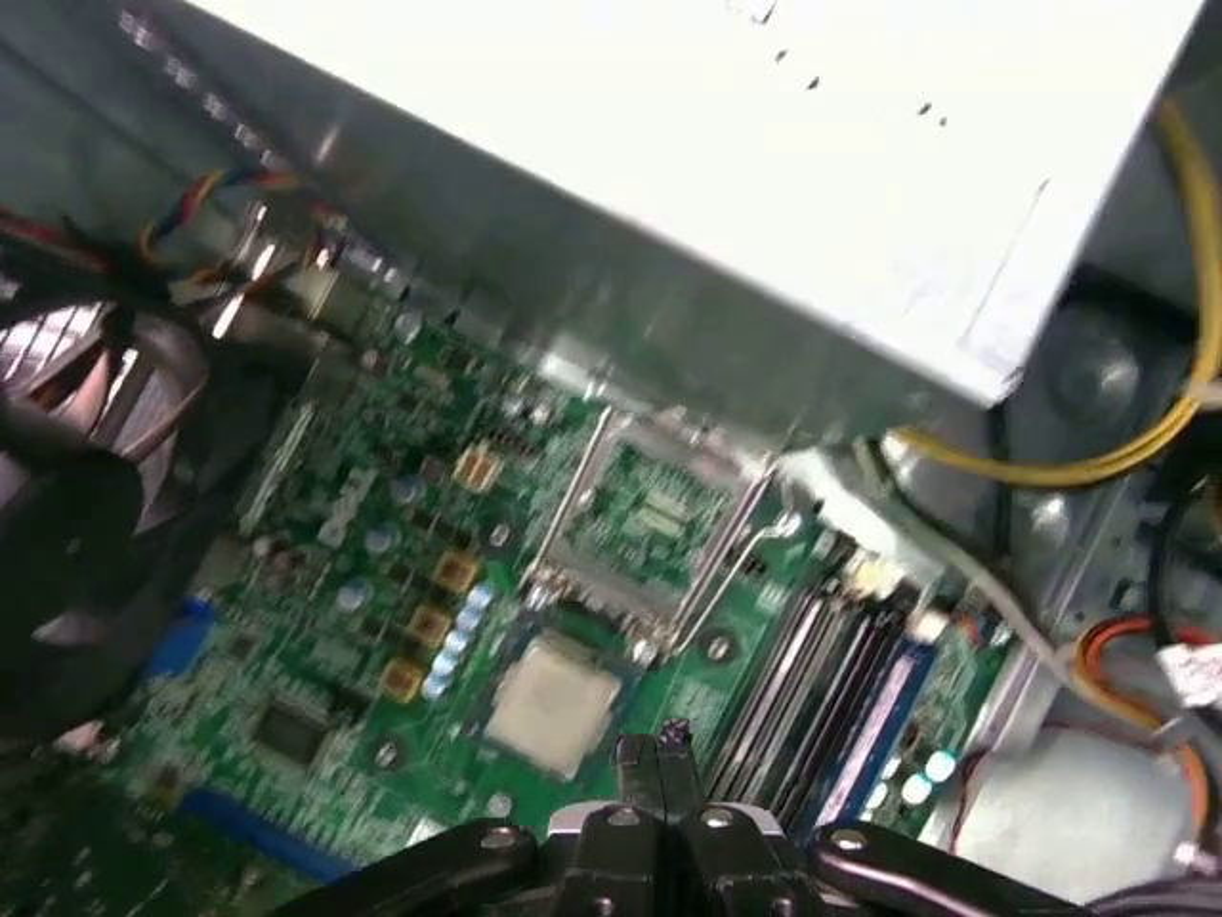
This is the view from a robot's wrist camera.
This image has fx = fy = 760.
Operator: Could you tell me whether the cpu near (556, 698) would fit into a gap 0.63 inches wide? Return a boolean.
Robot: false
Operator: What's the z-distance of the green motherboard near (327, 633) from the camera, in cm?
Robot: roughly 23.1 centimetres
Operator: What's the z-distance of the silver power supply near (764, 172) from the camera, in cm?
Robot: roughly 9.2 centimetres
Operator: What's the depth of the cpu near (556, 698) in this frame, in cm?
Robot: roughly 22.6 centimetres
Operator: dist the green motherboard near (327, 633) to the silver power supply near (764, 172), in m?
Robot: roughly 0.195 metres
